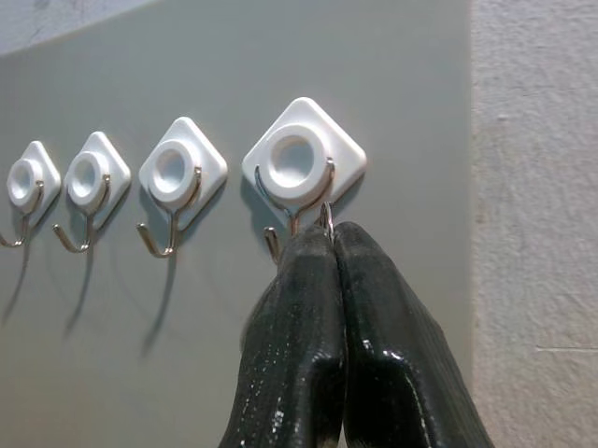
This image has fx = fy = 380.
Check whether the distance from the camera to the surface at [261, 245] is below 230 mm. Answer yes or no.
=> Yes.
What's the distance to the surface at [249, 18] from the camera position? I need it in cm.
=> Maybe 16.7 cm.
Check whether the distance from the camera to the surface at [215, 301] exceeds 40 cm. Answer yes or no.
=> No.
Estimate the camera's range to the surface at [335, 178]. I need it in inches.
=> Roughly 5.6 in from the viewpoint.
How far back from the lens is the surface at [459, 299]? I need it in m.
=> Maybe 0.128 m.
